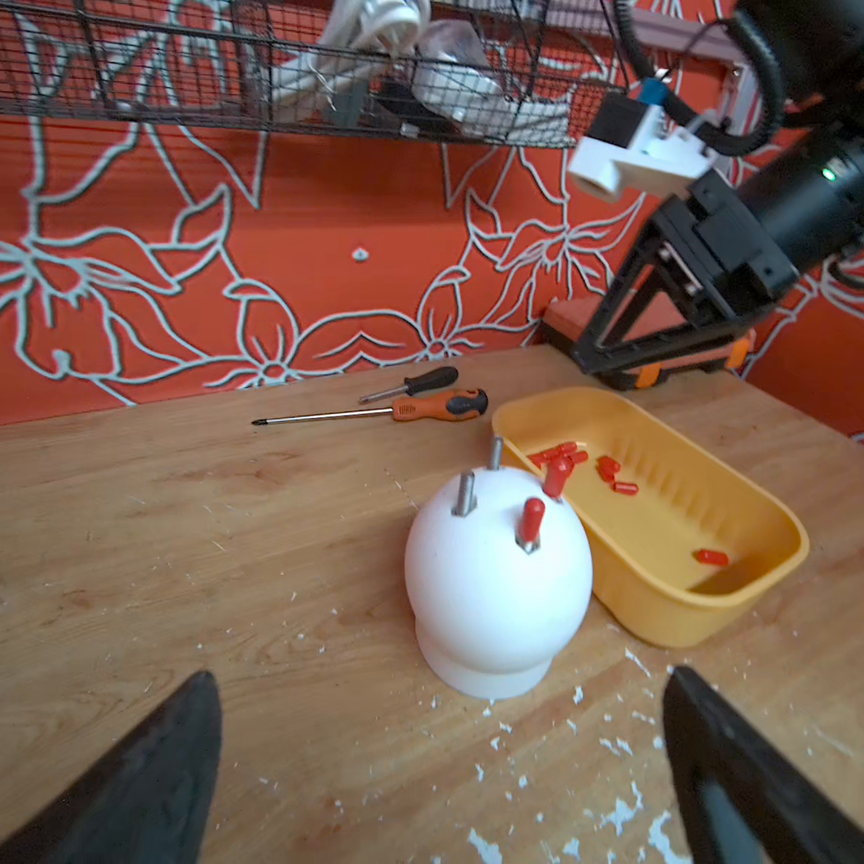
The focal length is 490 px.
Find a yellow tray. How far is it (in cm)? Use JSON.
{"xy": [672, 598], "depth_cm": 30.8}
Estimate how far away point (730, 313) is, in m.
0.22
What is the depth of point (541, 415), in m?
0.50
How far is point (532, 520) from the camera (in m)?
0.25
